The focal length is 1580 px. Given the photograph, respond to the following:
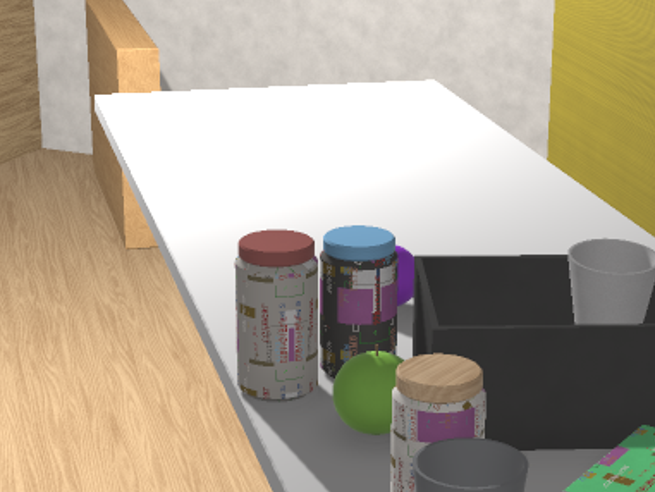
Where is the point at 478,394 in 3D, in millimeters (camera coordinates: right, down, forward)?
(117, 115, 1215)

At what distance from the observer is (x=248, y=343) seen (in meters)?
1.52

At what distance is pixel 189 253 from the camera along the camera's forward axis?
6.416ft

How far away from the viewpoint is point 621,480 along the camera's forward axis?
1.24 m

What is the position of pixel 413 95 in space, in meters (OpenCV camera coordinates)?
(0.151, -0.264, 2.776)

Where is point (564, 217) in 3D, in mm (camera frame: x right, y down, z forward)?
(317, -38, 2100)

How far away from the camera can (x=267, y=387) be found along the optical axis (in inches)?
59.99

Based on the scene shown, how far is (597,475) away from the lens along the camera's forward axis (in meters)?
1.25

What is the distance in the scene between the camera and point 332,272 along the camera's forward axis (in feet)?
5.07

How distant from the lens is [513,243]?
6.548 ft

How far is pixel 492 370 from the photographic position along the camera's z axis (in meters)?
1.40

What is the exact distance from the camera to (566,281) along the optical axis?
1583 millimetres
